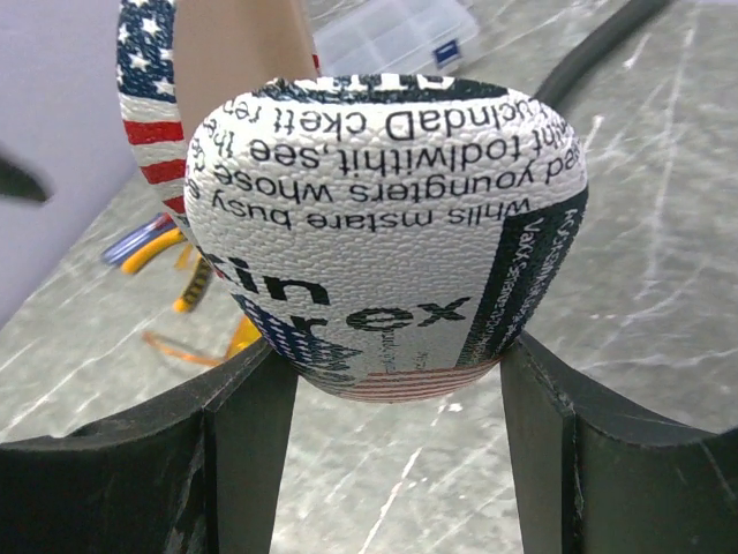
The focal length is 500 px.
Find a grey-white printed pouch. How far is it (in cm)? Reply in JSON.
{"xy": [388, 244], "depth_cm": 7.0}
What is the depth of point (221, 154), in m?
0.062
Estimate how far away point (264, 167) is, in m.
0.061
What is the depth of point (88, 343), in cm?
51.1
